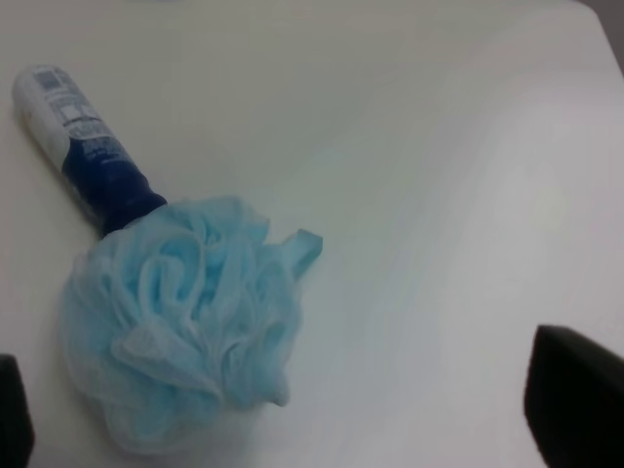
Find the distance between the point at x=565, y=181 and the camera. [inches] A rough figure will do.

19 in

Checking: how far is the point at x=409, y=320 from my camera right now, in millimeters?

416 mm

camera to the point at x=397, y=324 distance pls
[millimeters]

414 mm

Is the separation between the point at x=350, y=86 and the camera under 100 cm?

yes

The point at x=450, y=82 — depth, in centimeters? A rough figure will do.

55 cm

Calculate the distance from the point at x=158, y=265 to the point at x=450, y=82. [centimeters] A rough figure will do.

35 cm

